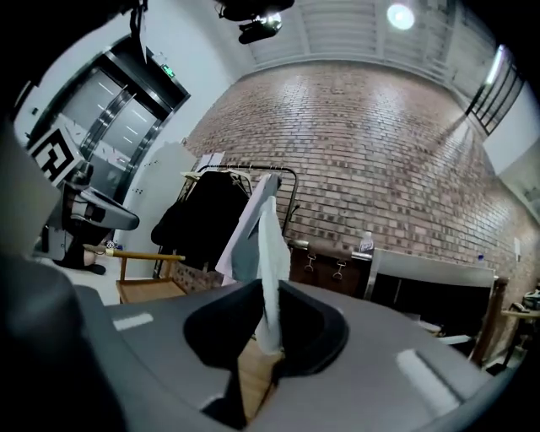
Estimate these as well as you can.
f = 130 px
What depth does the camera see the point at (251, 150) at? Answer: 1.324 m.
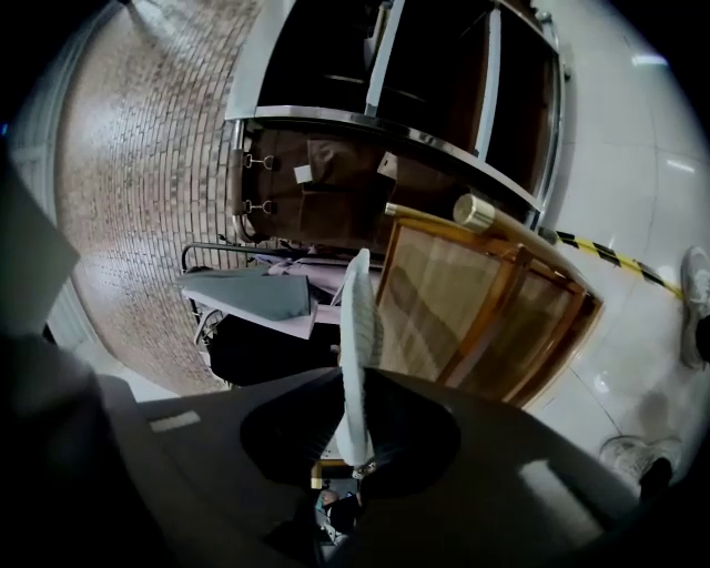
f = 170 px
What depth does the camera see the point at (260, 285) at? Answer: 0.423 m.
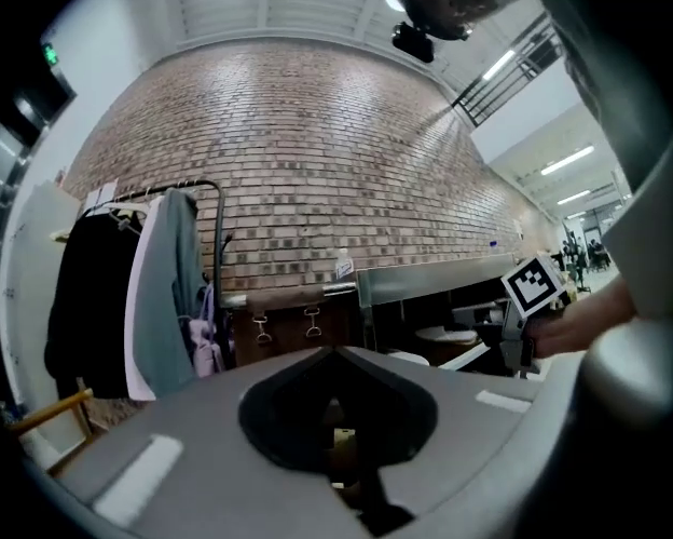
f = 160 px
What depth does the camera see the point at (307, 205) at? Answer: 0.830 m.
